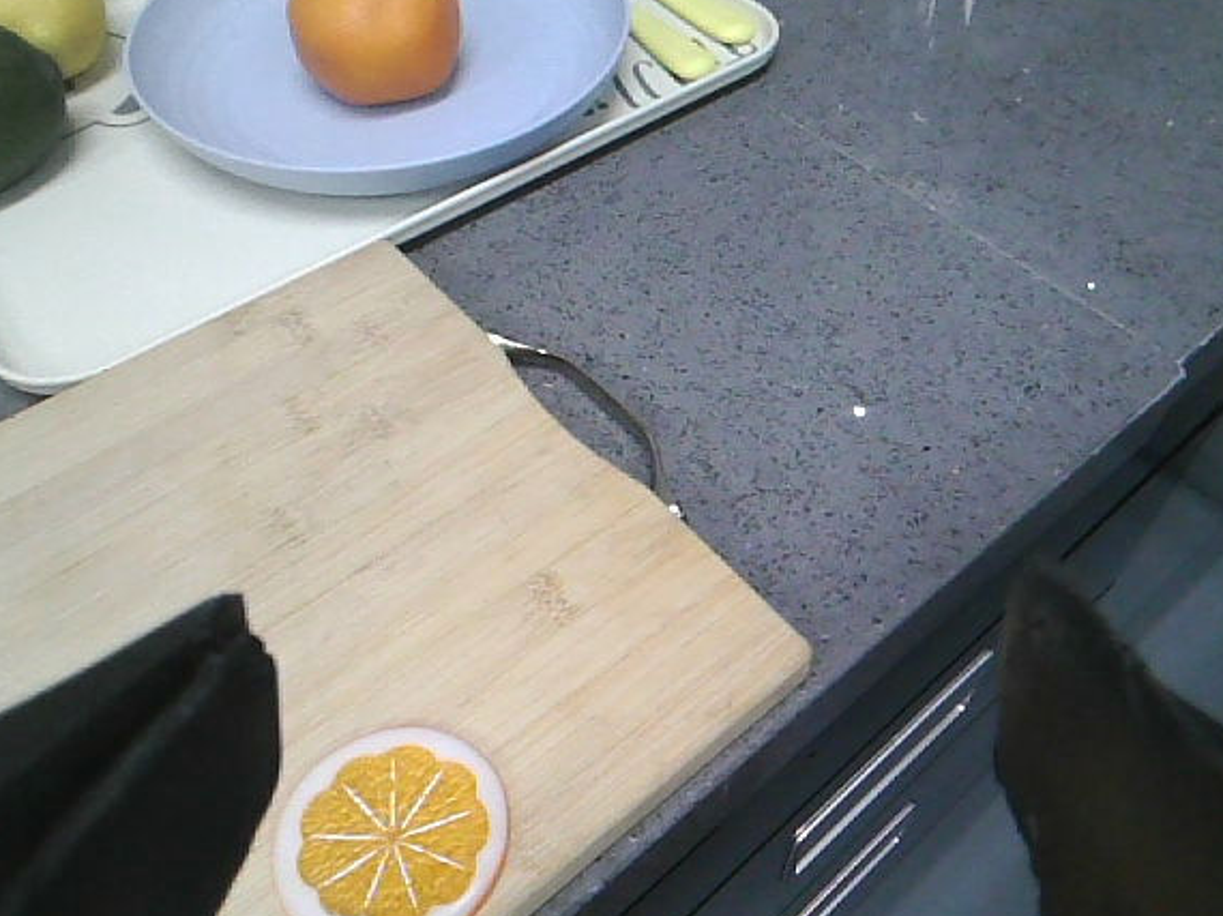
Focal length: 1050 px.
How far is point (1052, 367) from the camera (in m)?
0.390
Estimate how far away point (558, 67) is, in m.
0.511
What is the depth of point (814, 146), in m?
0.475
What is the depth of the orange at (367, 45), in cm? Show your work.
True span ≈ 6.9 cm
Opposite edges: (295, 45), (458, 45)
Apparent span = 458 − 295 = 163 px
Depth = focal length × true span / apparent span = 1050 × 6.9 / 163 = 44.4 cm
